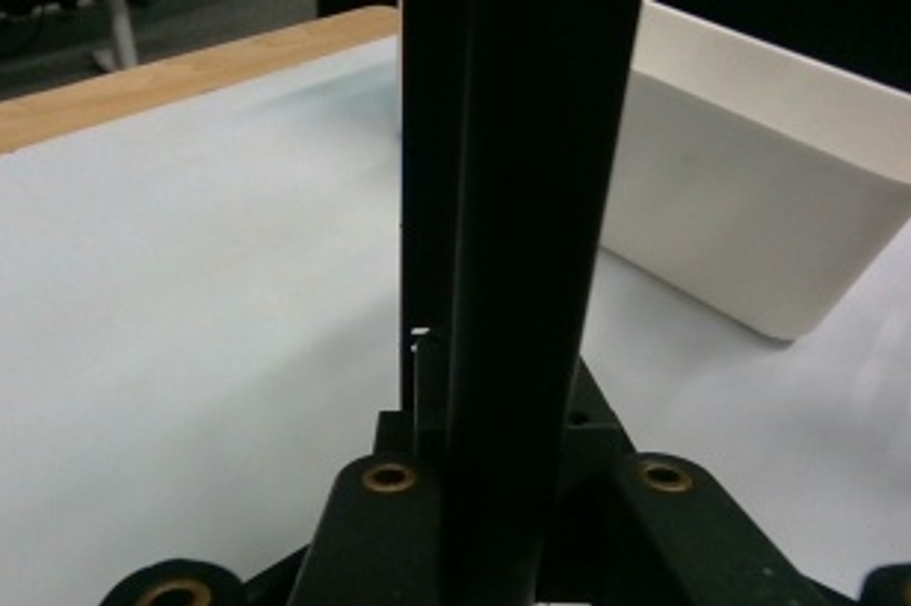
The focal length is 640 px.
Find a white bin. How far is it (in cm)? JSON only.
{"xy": [782, 158], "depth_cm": 26.1}
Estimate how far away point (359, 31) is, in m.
0.556
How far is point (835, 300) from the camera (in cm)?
29.0
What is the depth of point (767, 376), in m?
0.297
